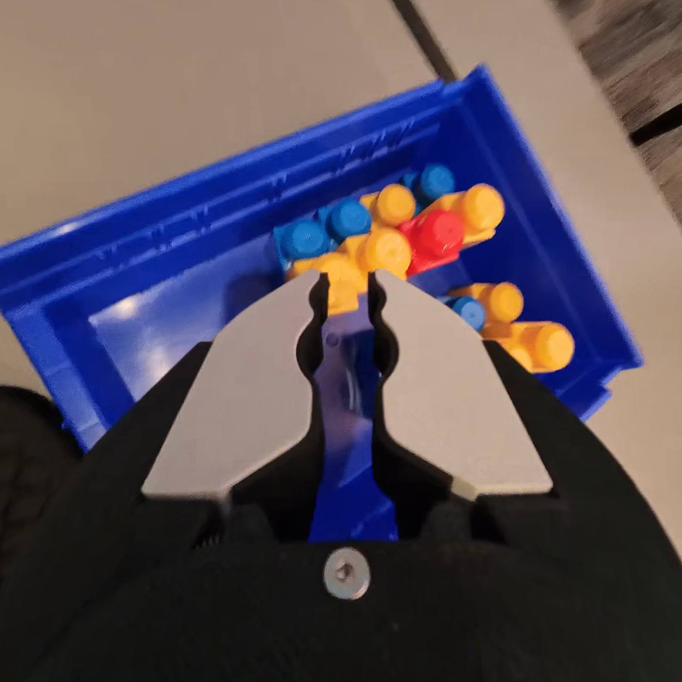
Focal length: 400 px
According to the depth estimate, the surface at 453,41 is 13.1 inches from the camera.
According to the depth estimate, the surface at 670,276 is 15.7 inches from the camera.
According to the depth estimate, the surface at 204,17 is 10.8 inches from the camera.
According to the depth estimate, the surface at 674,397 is 15.4 inches from the camera.
